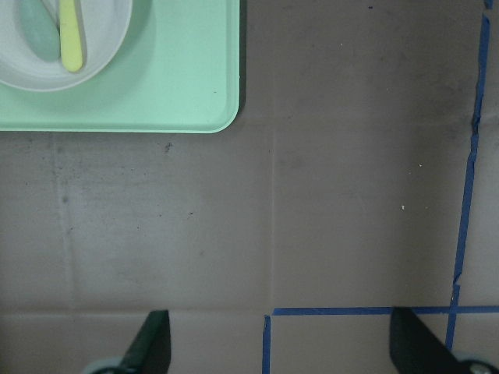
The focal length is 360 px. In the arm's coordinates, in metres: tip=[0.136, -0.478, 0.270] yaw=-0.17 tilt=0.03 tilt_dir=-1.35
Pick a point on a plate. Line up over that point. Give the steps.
Plate: pixel (106, 17)
Going straight down, the gripper lands at: (260, 205)
Error right in the picture ~ -0.159 m
Error up in the picture ~ 0.211 m
Picture right, in the arm's axes = (cos(yaw), sin(yaw)) = (cos(-0.17), sin(-0.17)) = (0.986, -0.169)
Picture up, in the arm's axes = (-sin(yaw), cos(yaw)) = (0.169, 0.986)
Move = error right * picture right + error up * picture up = -0.159 * (0.986, -0.169) + 0.211 * (0.169, 0.986) = (-0.121, 0.235) m
Target = tip + move = (0.136, -0.478) + (-0.121, 0.235) = (0.015, -0.243) m
Distance to move = sqrt((-0.121)**2 + 0.235**2) = 0.264 m
Lined up before moving (within 0.02 m)? 0.264 >= 0.02, so no
